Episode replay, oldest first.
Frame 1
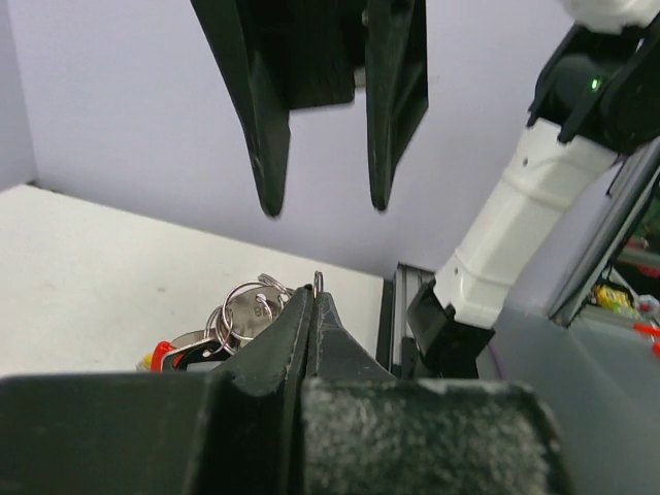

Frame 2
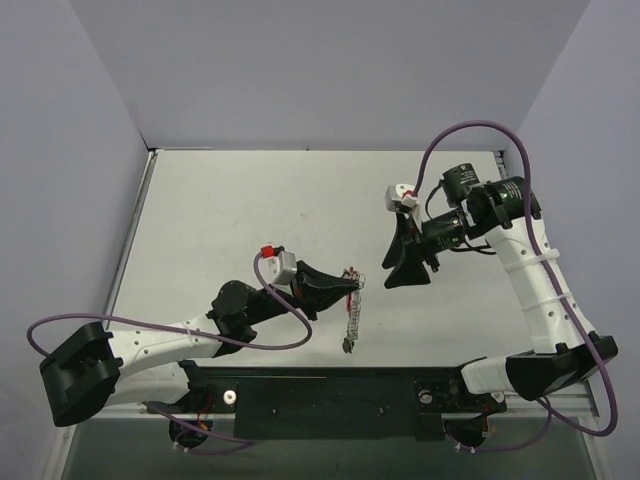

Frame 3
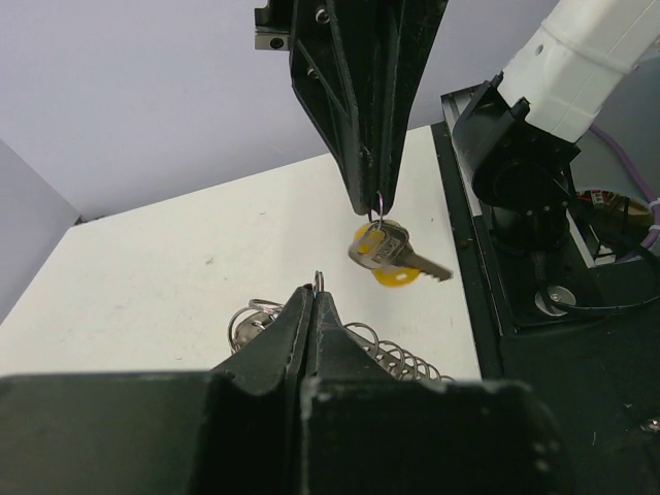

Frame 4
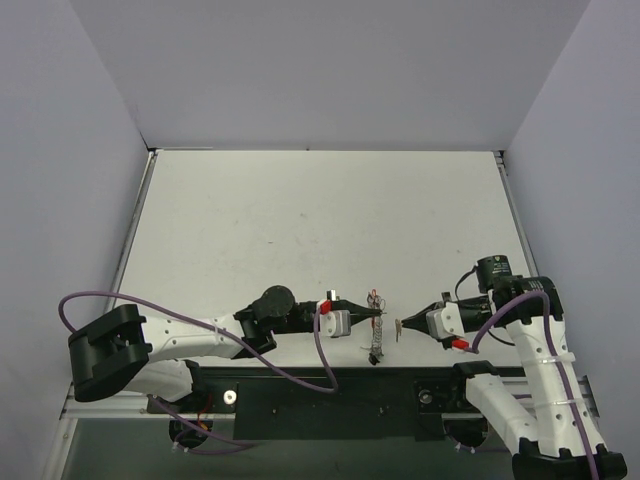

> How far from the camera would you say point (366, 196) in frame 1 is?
Looking through the camera, point (366, 196) in frame 1 is about 703mm away.
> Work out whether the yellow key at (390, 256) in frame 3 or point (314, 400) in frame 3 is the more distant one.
Checking the yellow key at (390, 256) in frame 3 against point (314, 400) in frame 3, the farther from the camera turns out to be the yellow key at (390, 256) in frame 3.
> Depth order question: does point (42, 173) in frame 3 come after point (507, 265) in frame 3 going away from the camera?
yes
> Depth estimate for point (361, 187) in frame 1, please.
From the look of it, point (361, 187) in frame 1 is 697mm from the camera.
